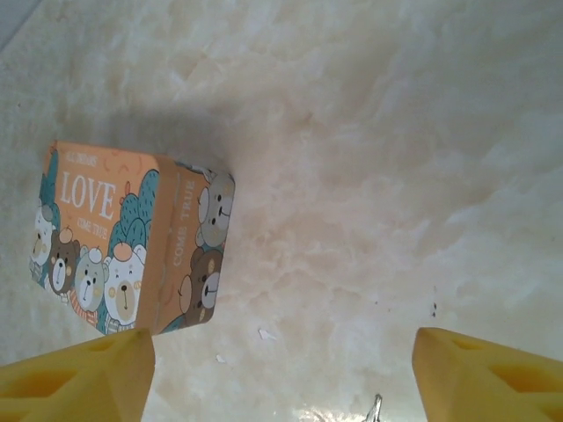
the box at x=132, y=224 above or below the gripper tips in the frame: Above.
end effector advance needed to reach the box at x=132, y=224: 13.1 cm.
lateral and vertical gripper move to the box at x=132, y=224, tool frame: 9.7 cm left, then 3.1 cm down.
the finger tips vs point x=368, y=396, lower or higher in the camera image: Higher.
